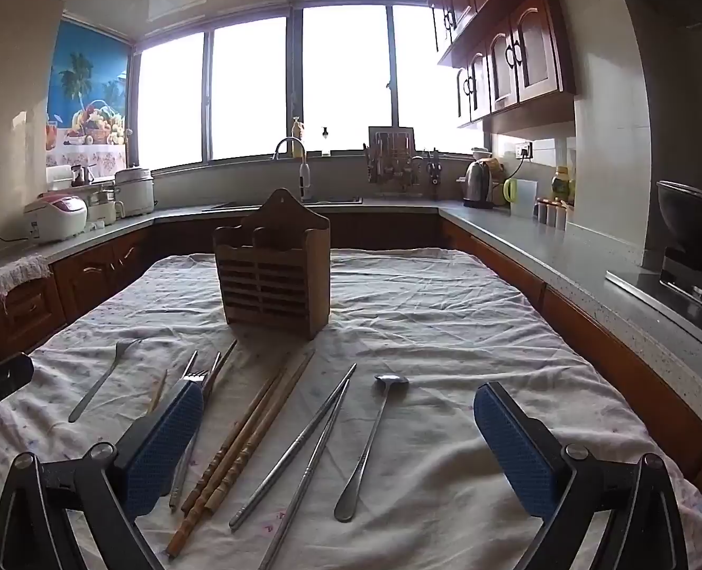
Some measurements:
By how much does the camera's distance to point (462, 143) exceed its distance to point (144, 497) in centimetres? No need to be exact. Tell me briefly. 192 cm behind.
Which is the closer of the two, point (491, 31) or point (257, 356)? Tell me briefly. Point (257, 356) is nearer the lens.
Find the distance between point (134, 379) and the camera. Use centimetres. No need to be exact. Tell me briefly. Approximately 30 cm.
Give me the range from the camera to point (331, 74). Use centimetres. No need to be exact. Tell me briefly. That's 188 cm.
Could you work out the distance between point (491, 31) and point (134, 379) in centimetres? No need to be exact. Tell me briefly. Estimated: 174 cm.
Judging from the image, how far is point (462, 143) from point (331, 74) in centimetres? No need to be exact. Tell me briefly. 100 cm
